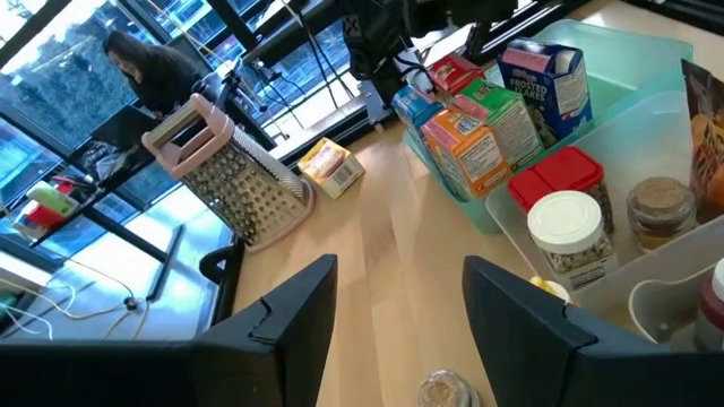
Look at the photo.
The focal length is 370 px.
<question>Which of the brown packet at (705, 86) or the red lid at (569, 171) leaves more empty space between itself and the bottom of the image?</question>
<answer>the brown packet</answer>
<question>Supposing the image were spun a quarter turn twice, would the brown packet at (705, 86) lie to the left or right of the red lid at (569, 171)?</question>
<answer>left</answer>
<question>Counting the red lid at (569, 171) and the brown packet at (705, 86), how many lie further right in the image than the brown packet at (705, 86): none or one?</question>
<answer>none</answer>
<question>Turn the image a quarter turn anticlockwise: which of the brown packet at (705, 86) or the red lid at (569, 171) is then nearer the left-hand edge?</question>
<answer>the brown packet</answer>
